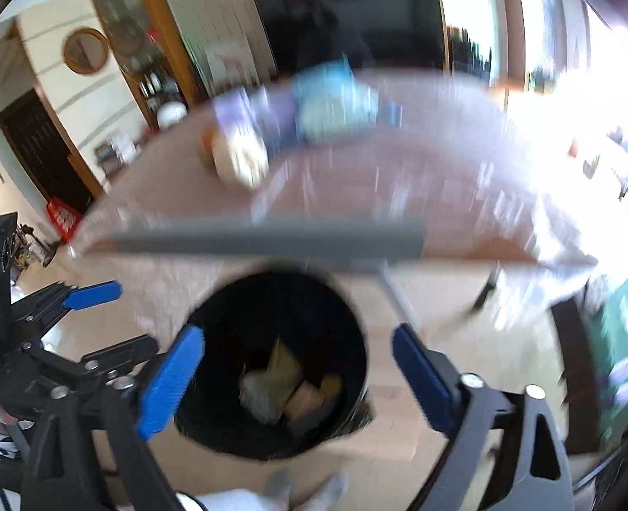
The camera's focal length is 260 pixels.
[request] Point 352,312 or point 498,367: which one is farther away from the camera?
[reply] Point 498,367.
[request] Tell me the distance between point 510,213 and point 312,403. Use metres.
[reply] 0.372 meters.
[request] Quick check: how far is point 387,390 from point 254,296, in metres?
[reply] 0.300 meters.
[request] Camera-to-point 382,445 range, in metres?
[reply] 0.358 meters.
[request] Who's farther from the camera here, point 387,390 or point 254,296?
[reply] Point 387,390.
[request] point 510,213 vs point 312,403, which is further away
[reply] Point 312,403.
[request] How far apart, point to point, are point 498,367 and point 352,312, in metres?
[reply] 0.869 meters.
